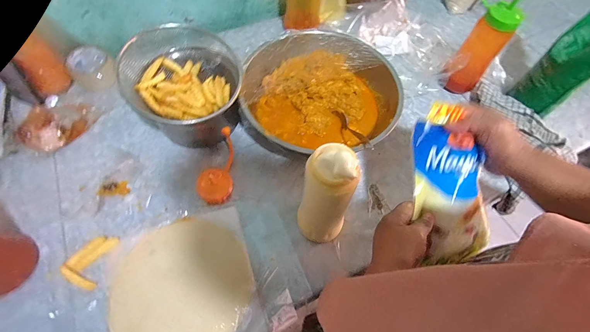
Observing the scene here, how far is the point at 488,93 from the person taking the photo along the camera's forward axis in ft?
2.038

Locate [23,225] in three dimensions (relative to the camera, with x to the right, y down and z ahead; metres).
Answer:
(-0.431, 0.095, 0.458)

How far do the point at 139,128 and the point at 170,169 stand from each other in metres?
0.115

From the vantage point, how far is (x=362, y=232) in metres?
0.488

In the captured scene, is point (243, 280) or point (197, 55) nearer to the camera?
point (243, 280)

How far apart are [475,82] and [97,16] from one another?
790 mm

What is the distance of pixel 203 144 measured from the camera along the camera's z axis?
54.5 centimetres

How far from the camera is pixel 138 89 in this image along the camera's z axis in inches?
19.13

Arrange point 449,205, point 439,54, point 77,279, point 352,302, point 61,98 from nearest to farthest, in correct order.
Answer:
point 352,302 < point 449,205 < point 77,279 < point 61,98 < point 439,54

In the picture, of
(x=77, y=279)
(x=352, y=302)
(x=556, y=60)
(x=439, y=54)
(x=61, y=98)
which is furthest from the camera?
(x=439, y=54)

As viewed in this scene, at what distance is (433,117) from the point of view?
1.338 ft

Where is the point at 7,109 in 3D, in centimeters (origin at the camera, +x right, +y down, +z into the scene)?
(-53.2, -10.4, 53.4)

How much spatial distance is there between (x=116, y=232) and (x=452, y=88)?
716 mm

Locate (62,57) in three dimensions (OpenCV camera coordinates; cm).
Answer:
(-45.5, -21.1, 56.4)

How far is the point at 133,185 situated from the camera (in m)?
0.500

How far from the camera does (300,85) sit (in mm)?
556

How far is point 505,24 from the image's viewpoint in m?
0.501

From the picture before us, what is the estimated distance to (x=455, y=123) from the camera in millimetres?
391

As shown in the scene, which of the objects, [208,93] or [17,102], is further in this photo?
[17,102]

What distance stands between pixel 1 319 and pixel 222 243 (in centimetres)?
30.4

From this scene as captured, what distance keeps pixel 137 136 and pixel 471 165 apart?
22.08 inches

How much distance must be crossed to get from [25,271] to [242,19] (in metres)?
0.657
